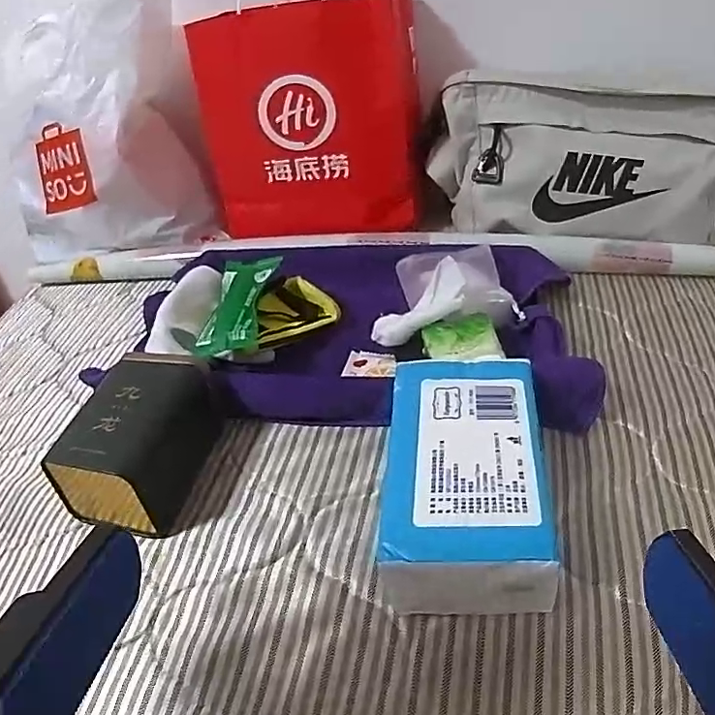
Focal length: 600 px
The blue tissue pack is fixed in place; which horizontal direction should the green tissue packet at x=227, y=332 be shifted to reach it?
(a) left
(b) right

b

Quick check: is the blue tissue pack less than 40 mm wide?
(a) No
(b) Yes

a

Thinking about the blue tissue pack, would the green tissue packet need to go farther away from the camera or closer to the camera to end up in the same spot?
(a) closer
(b) farther

a

For the green tissue packet to reach the blue tissue pack, which vertical direction in the image does it need to move?
(a) down
(b) up

a

